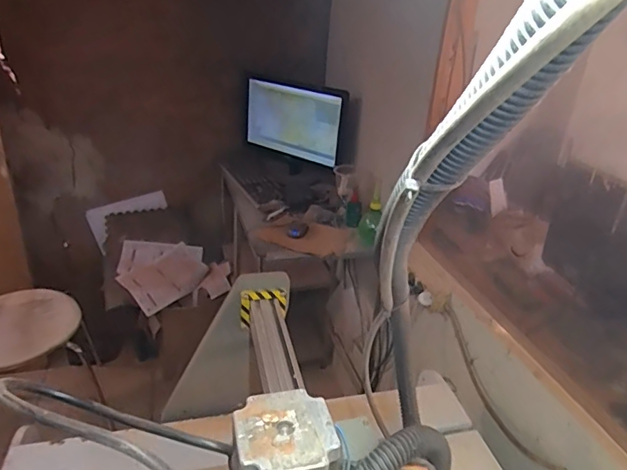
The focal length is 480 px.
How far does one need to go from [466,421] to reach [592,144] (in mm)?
1753

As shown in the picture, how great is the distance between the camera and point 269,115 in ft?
5.58

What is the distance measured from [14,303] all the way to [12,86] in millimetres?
702

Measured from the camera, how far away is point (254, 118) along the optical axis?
1.72m

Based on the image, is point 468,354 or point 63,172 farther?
point 63,172

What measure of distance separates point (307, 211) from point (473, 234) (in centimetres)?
50.7

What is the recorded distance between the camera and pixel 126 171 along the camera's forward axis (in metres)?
1.83

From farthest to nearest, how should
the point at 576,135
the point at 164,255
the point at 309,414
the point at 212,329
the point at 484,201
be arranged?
1. the point at 576,135
2. the point at 164,255
3. the point at 484,201
4. the point at 212,329
5. the point at 309,414

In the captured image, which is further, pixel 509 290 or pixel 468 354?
pixel 509 290

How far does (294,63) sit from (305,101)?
27.5cm

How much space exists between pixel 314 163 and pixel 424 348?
0.80 metres

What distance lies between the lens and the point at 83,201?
1833 mm

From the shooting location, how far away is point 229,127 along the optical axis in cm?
182.8

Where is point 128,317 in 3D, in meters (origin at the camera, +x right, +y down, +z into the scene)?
(-0.736, 0.328, 1.931)

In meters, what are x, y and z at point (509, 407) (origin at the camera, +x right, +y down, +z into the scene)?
(0.371, 0.326, 0.913)

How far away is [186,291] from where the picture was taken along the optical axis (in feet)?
5.66

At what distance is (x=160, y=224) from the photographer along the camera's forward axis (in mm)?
1902

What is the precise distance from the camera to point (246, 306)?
2.241 ft

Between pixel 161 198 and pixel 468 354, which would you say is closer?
pixel 468 354

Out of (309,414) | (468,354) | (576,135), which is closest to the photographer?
(309,414)

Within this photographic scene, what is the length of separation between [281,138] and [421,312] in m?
0.82

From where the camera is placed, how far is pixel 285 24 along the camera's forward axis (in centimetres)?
175.0

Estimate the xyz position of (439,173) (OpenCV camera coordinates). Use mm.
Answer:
(48, -23, 183)
